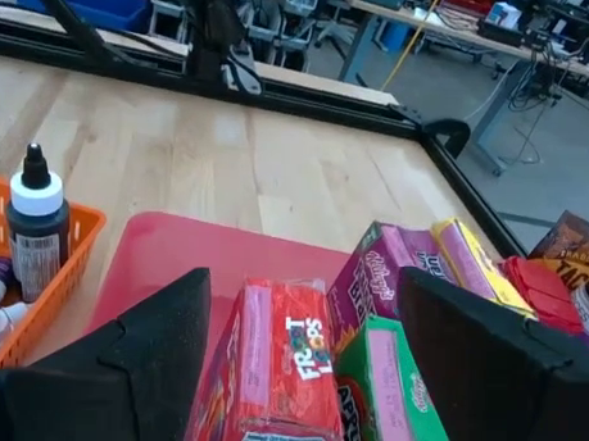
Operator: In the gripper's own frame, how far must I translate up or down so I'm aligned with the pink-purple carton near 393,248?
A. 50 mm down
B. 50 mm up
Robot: A
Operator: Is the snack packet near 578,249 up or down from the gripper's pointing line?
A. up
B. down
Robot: B
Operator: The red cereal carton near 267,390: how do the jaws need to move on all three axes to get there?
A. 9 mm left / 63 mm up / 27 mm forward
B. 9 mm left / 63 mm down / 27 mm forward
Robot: B
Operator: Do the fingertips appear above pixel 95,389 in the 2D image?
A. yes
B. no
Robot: A
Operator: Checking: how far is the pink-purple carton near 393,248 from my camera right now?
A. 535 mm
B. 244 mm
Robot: B
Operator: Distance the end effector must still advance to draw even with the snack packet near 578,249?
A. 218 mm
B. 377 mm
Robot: A
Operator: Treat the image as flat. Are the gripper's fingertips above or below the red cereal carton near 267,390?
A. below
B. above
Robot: B
